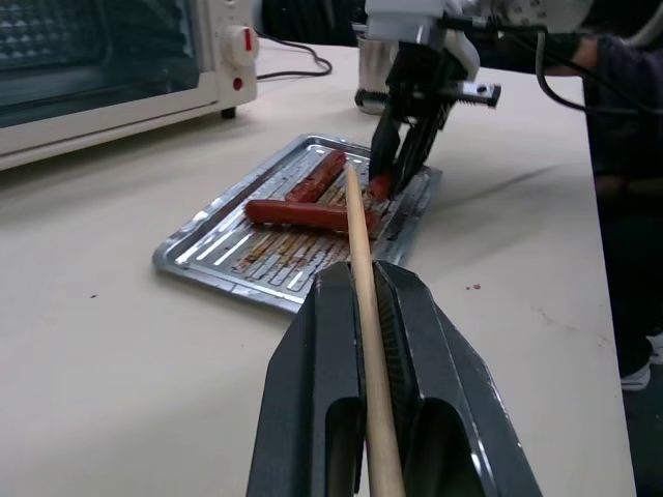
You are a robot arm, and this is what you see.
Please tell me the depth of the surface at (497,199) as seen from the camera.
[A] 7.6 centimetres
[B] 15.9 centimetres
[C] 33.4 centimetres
C
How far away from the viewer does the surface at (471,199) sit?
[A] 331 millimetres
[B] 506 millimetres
A
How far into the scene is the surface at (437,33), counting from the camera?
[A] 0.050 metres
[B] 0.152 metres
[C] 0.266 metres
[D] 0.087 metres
C
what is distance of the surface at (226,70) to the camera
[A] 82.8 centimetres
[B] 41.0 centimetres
B
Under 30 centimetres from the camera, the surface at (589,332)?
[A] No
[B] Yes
B
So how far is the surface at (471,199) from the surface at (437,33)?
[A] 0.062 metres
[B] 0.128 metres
B
